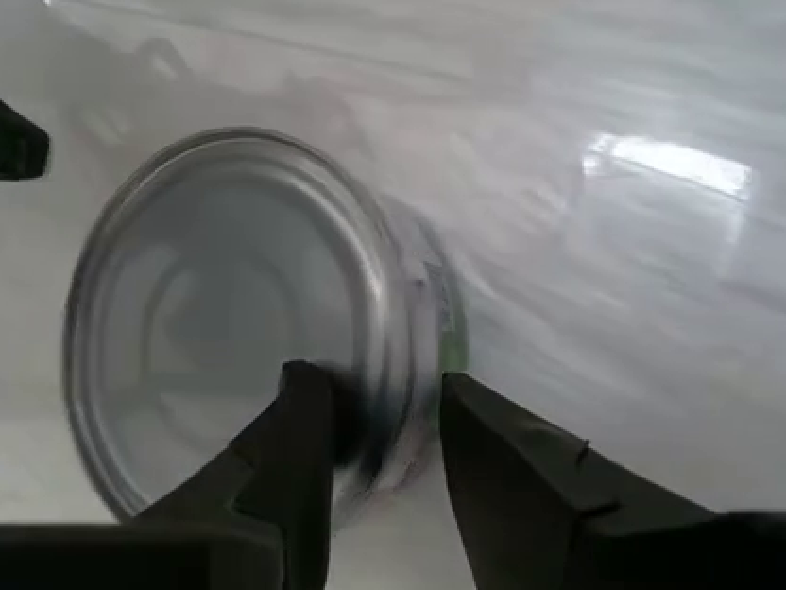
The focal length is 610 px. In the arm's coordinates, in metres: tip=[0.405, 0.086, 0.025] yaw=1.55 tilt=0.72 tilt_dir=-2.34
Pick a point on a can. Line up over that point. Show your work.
Can: at (256, 267)
Spot straight below the gripper: (389, 394)
Error right in the picture ≈ -0.022 m
Error up in the picture ≈ 0.023 m
Picture right, in the arm's axes = (cos(yaw), sin(yaw)) = (cos(1.55), sin(1.55)) = (0.021, 1.000)
Picture up, in the arm's axes = (-sin(yaw), cos(yaw)) = (-1.000, 0.021)
Move = error right × picture right + error up × picture up = -0.022 × (0.021, 1.000) + 0.023 × (-1.000, 0.021) = (-0.023, -0.022) m
New position = tip + move = (0.405, 0.086) + (-0.023, -0.022) = (0.382, 0.064) m
Length of the move = √((-0.023)² + (-0.022)²) = 0.032 m
Lined up to begin with (within 0.02 m)? 0.032 ≥ 0.02, so no
